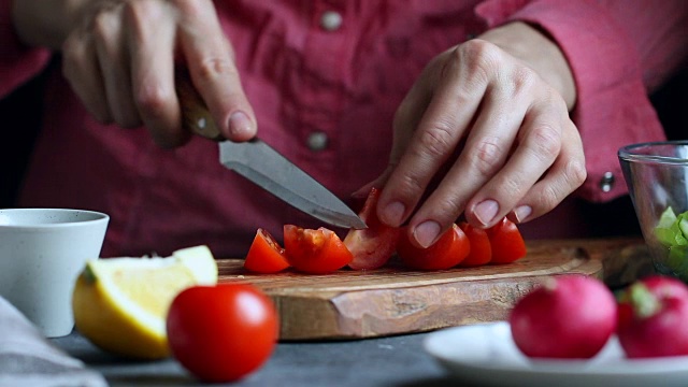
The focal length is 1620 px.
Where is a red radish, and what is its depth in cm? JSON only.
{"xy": [564, 318], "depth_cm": 69.6}
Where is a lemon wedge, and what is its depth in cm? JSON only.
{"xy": [135, 299], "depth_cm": 75.9}
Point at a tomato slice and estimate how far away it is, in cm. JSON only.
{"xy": [371, 238], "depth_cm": 93.8}
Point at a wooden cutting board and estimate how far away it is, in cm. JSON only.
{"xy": [431, 290], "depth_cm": 85.7}
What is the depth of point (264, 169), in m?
0.936
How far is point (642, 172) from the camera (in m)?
0.950
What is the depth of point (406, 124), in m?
0.979
